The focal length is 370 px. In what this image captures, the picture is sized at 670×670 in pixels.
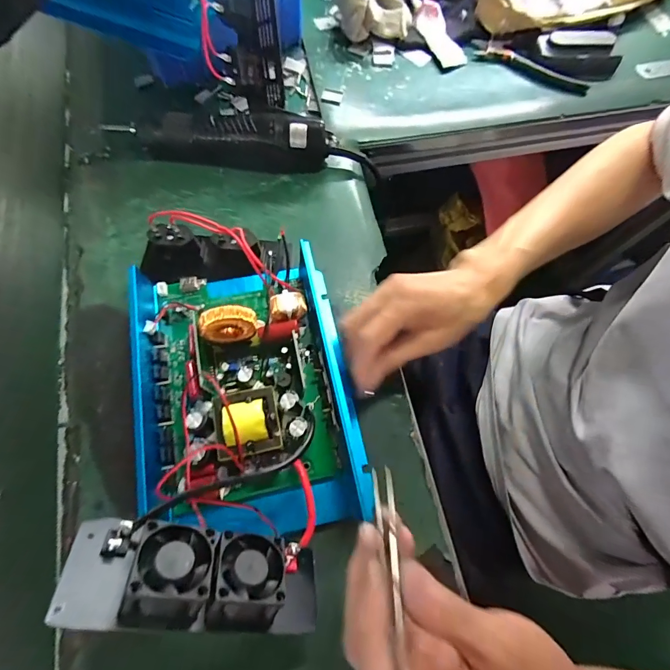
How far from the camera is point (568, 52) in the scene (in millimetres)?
443

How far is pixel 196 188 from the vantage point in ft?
1.251

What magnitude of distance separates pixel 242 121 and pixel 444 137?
0.750 ft

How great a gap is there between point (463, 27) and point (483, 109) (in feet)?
0.391

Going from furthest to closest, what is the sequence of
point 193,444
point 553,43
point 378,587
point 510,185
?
point 510,185 → point 553,43 → point 193,444 → point 378,587

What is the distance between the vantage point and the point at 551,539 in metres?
0.363

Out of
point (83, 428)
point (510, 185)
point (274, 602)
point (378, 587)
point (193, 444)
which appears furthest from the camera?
point (510, 185)

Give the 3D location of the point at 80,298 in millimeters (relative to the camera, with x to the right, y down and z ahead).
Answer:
(-225, -33, 325)

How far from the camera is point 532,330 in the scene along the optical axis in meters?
0.440

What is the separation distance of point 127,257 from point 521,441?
17.35 inches

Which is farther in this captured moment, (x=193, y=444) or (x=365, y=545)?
(x=193, y=444)

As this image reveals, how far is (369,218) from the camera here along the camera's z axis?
1.278 feet

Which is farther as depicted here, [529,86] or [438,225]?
[438,225]

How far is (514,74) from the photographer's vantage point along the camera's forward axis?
457 mm

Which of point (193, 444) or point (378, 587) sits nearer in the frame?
point (378, 587)

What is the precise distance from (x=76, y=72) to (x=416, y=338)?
493 millimetres

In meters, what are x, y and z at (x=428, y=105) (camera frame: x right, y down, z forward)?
(0.114, -0.279, 0.445)

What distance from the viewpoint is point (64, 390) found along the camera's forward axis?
0.304m

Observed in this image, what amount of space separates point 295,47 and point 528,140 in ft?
1.035

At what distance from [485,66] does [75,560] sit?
0.621 metres

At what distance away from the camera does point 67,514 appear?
0.273 metres

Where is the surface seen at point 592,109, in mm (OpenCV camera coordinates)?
(310, -272, 440)

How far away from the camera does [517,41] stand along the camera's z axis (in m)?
0.463
